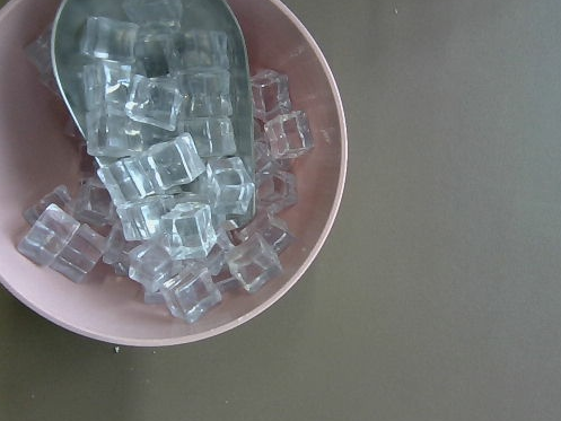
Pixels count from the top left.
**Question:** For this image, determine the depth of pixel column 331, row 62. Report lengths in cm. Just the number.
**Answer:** 36.7

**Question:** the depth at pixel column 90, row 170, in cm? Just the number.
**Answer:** 32.5

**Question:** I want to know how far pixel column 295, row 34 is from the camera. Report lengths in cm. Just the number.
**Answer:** 27.2

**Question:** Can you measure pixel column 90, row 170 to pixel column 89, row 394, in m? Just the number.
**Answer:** 0.155

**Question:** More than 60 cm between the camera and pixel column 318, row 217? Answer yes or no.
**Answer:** no

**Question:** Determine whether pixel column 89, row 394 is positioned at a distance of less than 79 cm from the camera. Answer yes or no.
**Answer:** yes

